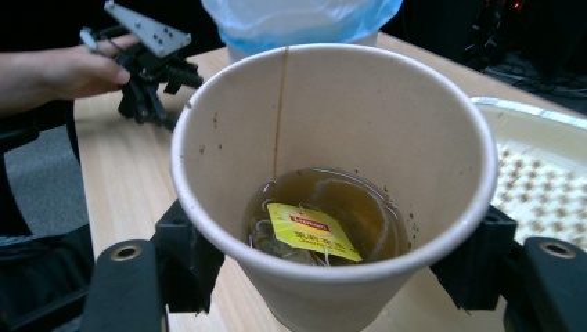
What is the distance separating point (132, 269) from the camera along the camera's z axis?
0.06m

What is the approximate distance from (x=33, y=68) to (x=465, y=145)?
456 mm

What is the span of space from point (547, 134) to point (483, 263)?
18.9 centimetres

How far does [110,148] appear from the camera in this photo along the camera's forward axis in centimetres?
39.9

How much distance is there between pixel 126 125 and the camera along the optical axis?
0.44m

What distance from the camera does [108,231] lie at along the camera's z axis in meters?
0.30

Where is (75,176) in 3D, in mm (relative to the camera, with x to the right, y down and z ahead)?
(-967, 47, 1328)

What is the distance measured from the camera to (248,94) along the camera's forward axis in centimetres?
9.0

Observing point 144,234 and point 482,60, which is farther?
point 482,60

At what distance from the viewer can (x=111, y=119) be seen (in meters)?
0.45

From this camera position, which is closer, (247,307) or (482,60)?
(247,307)

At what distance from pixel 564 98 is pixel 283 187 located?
2.07 metres

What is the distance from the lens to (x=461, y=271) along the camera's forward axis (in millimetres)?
73

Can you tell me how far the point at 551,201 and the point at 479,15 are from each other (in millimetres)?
1869

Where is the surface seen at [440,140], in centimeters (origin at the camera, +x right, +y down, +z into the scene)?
(3.9, -0.7, 8.0)

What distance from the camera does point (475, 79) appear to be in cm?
48.6

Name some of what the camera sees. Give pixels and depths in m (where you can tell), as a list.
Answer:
- yellow tag (313, 230)
- perforated strainer insert (543, 172): 0.199 m
- paper cup (332, 118): 0.109 m

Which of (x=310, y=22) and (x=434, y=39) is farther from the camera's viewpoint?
(x=434, y=39)
